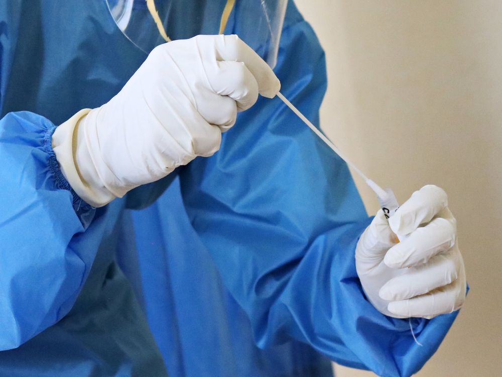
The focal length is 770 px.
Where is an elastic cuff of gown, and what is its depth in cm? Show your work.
Pixel: (58, 174)
Opposite edges: (45, 132), (81, 211)
Size in the image = √((81 − 45)² + (211 − 132)²) = 87 px
True size ≈ 6.7 cm
Distance = focal length × true size / size in the image = 770 × 6.7 / 87 = 59.3 cm
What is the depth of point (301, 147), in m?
0.762
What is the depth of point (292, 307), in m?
0.726
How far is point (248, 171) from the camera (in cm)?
77.8
